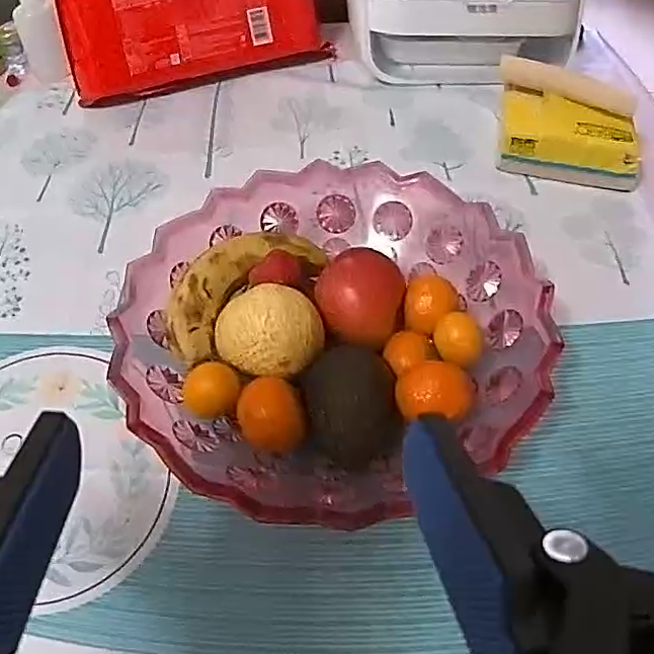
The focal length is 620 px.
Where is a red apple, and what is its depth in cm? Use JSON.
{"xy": [359, 291], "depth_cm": 38.0}
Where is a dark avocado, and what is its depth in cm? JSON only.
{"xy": [348, 392], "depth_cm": 33.9}
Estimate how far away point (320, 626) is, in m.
0.297
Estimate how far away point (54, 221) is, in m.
0.564
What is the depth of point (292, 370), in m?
0.363
